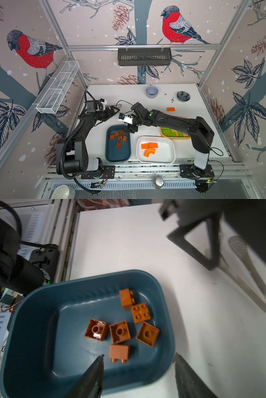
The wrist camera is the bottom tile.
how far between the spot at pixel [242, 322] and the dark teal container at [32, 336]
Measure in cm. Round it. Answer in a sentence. The estimated distance from the dark teal container at [32, 336] to the spot at pixel [242, 322] is 39 centimeters.
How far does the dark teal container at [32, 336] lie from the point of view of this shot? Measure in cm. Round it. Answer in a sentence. In this image, the depth of the dark teal container at [32, 336] is roughly 21 centimeters.
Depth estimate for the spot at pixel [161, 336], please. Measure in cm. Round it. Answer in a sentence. Relative to the camera, the spot at pixel [161, 336] sits at a depth of 20 centimeters.
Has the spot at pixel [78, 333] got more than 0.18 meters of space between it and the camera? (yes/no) yes
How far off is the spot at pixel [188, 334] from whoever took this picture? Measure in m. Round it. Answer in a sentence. The spot at pixel [188, 334] is at a depth of 0.21 meters.
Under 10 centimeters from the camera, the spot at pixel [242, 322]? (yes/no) no
